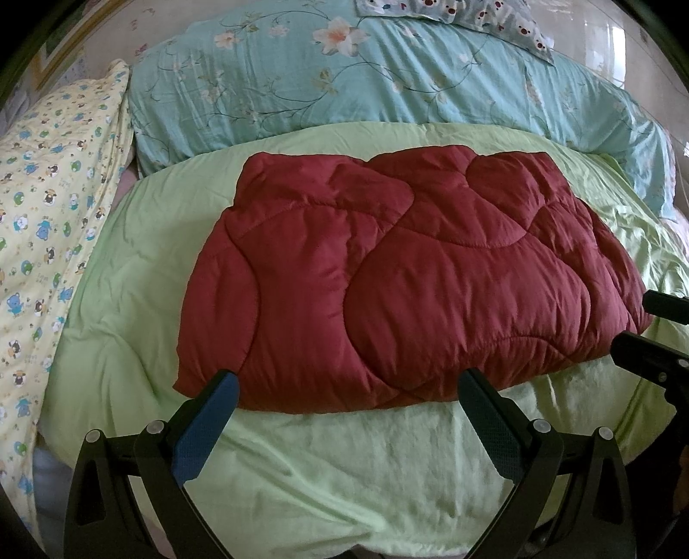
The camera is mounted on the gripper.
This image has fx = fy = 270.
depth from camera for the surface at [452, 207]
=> 23.9 centimeters
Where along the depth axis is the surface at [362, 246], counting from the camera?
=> 22.4 centimeters
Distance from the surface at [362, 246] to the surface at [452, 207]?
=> 10.1 centimeters
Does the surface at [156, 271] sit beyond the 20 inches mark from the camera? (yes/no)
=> No
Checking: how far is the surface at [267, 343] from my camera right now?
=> 18.5 centimeters
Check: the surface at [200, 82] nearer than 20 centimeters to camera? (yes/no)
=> No
